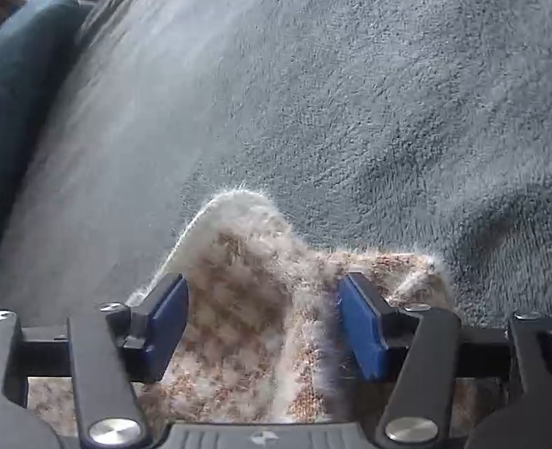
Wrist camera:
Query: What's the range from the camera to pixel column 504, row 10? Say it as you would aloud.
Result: twenty-two centimetres
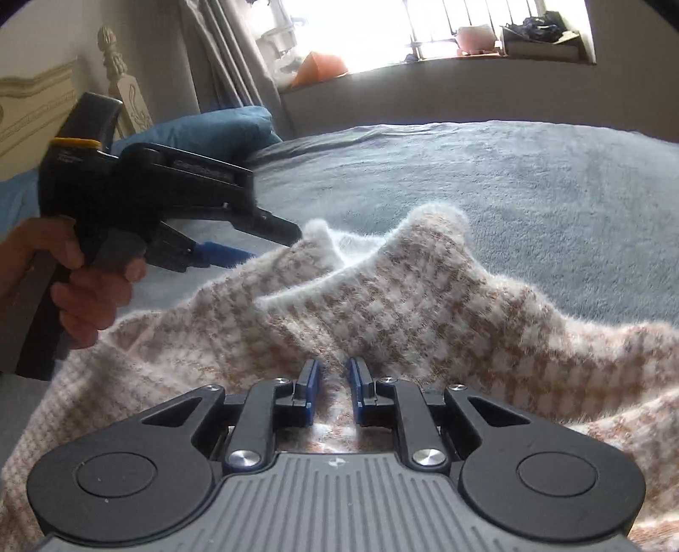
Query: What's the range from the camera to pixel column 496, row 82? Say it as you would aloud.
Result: eighty-eight centimetres
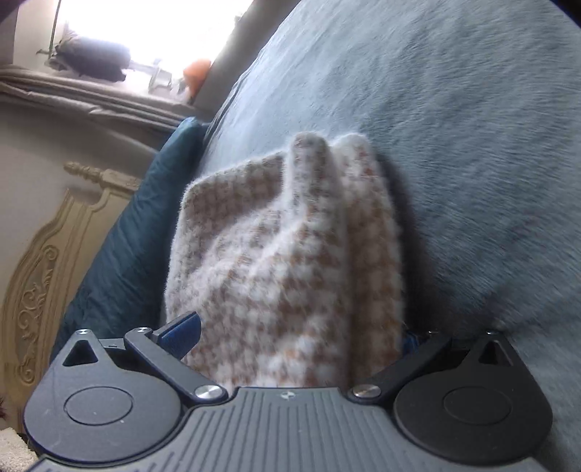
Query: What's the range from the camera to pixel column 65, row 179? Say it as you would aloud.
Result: one hundred twenty-three centimetres
